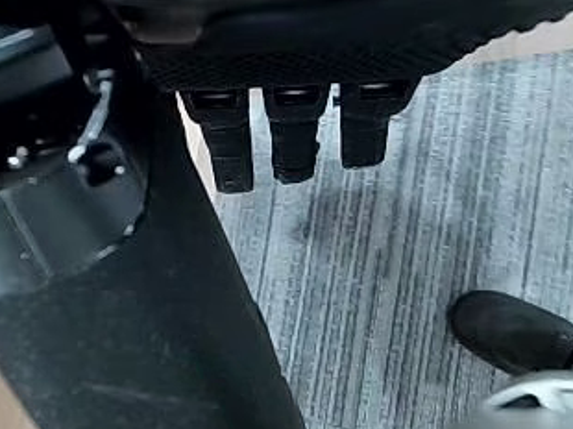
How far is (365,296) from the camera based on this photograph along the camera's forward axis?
61.6 centimetres

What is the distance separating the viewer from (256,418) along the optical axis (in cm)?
8.8

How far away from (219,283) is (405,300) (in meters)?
0.545

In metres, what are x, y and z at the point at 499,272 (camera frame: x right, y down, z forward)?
(0.206, 0.057, 0.579)

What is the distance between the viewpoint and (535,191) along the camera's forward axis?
22.73 inches

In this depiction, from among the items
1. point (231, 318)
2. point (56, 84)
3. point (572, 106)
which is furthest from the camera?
point (572, 106)

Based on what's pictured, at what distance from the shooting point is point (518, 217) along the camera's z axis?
1.902 feet

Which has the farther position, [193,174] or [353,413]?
[353,413]

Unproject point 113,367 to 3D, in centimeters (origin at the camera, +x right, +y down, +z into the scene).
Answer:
(-2.3, 2.0, 7.3)

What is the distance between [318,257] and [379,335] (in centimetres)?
10.4

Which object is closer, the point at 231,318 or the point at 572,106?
the point at 231,318

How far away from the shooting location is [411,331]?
0.598 meters

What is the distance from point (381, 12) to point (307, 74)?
17 millimetres

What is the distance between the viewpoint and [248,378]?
0.086 meters

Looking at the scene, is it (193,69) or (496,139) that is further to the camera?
(496,139)

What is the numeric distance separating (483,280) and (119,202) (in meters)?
0.563

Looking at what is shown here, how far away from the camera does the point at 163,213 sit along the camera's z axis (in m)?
0.071

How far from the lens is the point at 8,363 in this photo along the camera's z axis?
0.070 m

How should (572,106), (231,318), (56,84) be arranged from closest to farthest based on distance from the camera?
(56,84) → (231,318) → (572,106)

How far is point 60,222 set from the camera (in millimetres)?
63

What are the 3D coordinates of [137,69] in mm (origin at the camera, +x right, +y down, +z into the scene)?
(-19, -18, 69)

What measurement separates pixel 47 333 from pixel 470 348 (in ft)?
1.828

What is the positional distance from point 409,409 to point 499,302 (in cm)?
14.2
